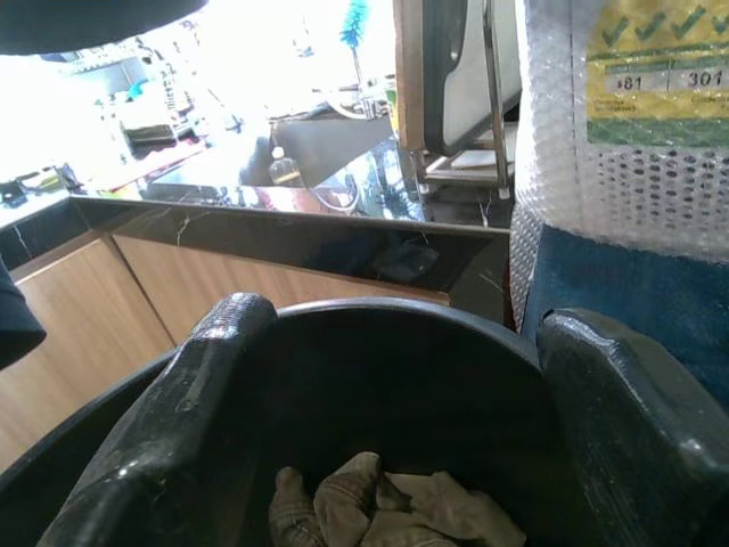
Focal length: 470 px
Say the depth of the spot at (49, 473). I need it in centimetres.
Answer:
22.8 cm
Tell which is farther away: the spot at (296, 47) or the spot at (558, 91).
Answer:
the spot at (296, 47)
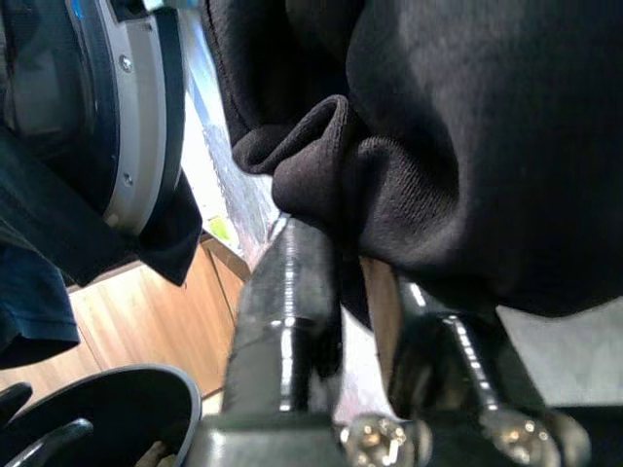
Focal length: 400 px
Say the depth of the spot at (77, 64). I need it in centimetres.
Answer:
27.2 cm
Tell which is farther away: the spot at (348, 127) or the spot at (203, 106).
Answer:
the spot at (203, 106)
